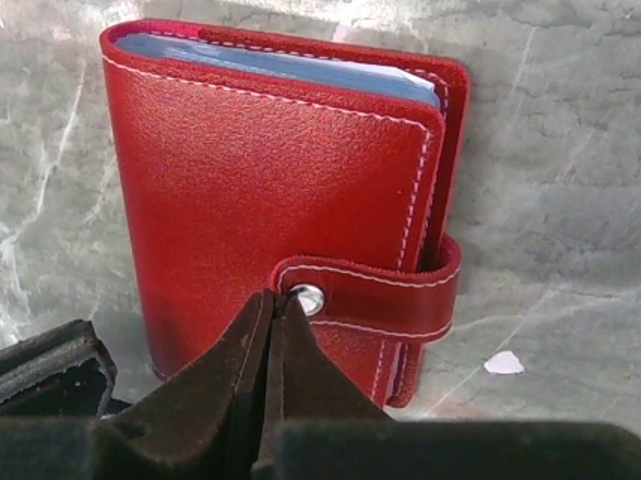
<question>How far are the spot at column 225, row 242 and the red card holder at column 281, row 197 from each other?</question>
<answer>0.022 m</answer>
<question>What's the range from the camera to the red card holder at column 281, row 197?
[A] 0.141 m [B] 0.310 m</question>
<answer>[A] 0.141 m</answer>
<question>Estimate depth: the spot at column 50, row 62.
[A] 0.051 m [B] 0.158 m [C] 0.089 m</question>
<answer>[B] 0.158 m</answer>
<question>Calculate the distance from the spot at column 20, row 252 to the spot at column 135, row 62.
[A] 0.104 m [B] 0.183 m</question>
<answer>[A] 0.104 m</answer>
<question>Is distance camera to the spot at column 135, row 62 smaller than 0.3 m?
[A] Yes [B] No</question>
<answer>[A] Yes</answer>
<question>Based on this photo, what's the distance between the spot at column 323, row 21 and the spot at column 284, row 294?
[A] 0.088 m [B] 0.059 m [C] 0.130 m</question>
<answer>[B] 0.059 m</answer>
<question>Depth to the spot at column 323, row 21, please.
[A] 0.086 m [B] 0.201 m [C] 0.131 m</question>
<answer>[C] 0.131 m</answer>
